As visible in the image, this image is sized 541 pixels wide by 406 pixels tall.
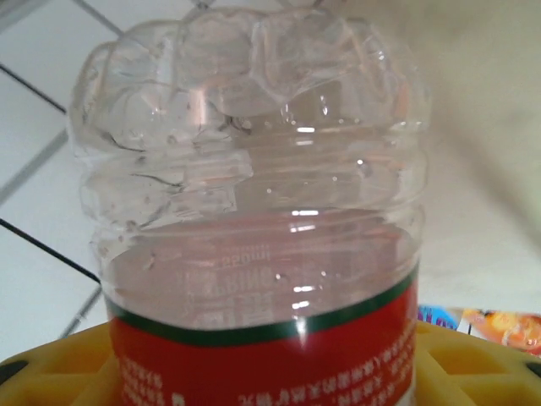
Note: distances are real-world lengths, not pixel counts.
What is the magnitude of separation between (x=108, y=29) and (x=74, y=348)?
0.343m

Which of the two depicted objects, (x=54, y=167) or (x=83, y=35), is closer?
(x=54, y=167)

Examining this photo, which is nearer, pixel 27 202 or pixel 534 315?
pixel 27 202

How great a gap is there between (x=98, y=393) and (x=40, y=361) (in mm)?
18

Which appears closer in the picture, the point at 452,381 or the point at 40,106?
the point at 452,381

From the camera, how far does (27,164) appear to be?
264 mm

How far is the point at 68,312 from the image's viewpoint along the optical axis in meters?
0.250

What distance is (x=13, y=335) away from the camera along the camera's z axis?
0.765ft

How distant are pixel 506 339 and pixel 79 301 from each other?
1.471 feet

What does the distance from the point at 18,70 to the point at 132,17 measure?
0.397 ft

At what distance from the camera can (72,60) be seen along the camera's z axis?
30.0 centimetres

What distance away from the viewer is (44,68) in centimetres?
28.8

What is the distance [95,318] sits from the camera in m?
0.257

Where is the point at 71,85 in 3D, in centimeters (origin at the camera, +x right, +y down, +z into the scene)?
(-17.5, -10.6, 29.4)

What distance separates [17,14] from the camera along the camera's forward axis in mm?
291

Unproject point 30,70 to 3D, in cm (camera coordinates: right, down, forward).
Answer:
(-20.4, -11.5, 28.3)

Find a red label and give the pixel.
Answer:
(270, 364)

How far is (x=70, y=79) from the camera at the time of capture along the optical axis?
11.62 inches
